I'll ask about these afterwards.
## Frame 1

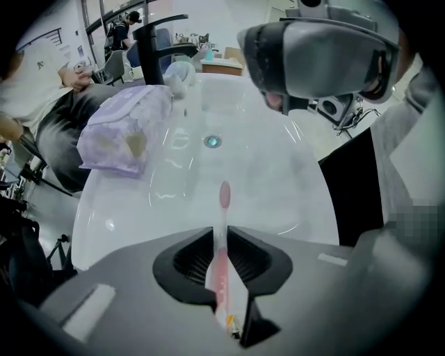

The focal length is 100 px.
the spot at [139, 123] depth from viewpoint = 0.101 metres.
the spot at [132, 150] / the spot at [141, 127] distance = 0.031 metres.
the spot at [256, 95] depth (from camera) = 0.306 metres.
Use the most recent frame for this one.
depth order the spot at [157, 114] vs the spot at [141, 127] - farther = The spot at [157, 114].
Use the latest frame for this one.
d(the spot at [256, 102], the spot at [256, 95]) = 0.059 metres.
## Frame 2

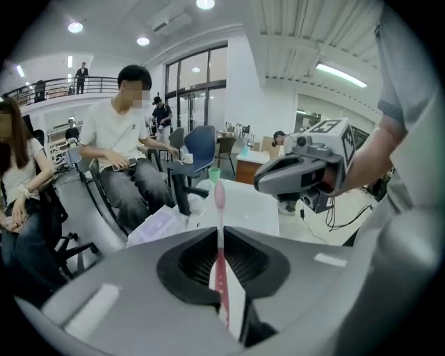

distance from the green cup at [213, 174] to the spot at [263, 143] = 3.328 metres.
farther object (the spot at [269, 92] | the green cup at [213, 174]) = The spot at [269, 92].
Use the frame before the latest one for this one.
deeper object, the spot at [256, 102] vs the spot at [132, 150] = The spot at [256, 102].
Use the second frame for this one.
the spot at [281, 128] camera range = 2.982 metres.
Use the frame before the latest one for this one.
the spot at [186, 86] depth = 0.252 metres.
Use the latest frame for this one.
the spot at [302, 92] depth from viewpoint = 2.237 metres.
